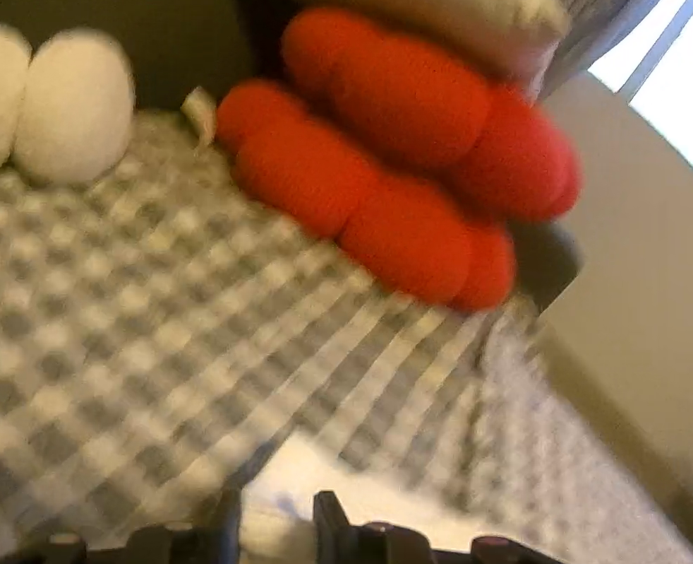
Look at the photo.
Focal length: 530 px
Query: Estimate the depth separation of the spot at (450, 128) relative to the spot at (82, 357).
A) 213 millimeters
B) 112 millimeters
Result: A) 213 millimeters
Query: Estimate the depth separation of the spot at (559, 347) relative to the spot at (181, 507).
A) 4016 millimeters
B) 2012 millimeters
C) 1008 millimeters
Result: B) 2012 millimeters
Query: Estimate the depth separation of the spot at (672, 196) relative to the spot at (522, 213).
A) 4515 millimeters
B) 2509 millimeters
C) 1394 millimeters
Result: C) 1394 millimeters
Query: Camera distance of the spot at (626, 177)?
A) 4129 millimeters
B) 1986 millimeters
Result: B) 1986 millimeters
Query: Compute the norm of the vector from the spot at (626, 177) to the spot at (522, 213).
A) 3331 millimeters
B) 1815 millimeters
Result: B) 1815 millimeters
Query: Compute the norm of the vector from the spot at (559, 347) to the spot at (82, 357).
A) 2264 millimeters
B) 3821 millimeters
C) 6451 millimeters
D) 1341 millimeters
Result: A) 2264 millimeters
